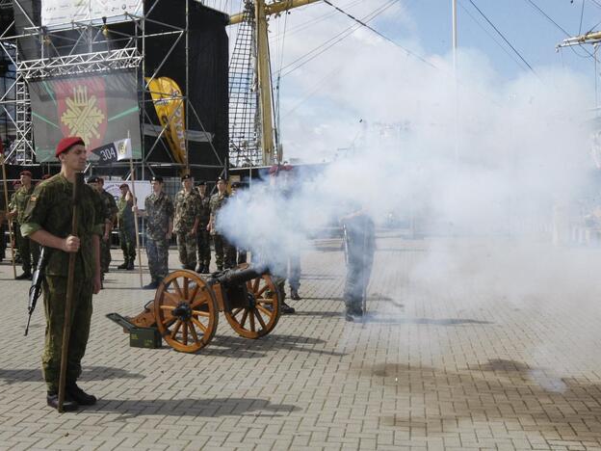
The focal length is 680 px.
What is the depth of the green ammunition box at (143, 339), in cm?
689.1
